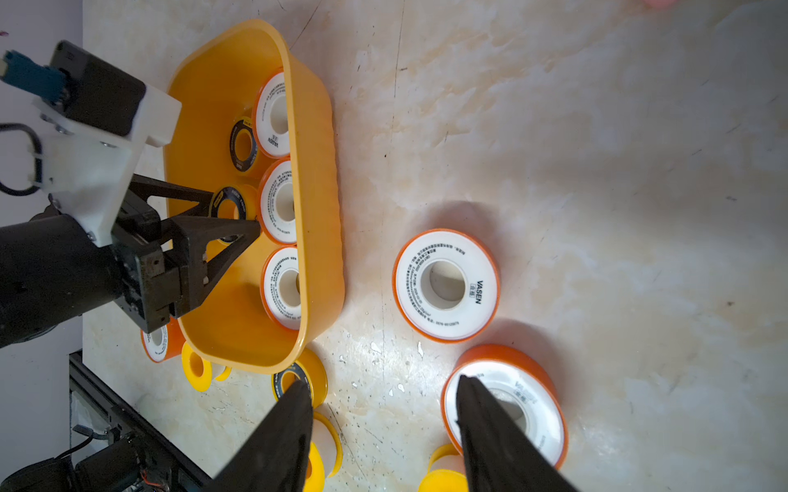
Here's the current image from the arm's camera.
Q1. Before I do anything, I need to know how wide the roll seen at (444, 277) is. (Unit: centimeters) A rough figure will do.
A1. Roughly 7 cm.

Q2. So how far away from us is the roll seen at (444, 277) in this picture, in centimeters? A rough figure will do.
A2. Roughly 21 cm.

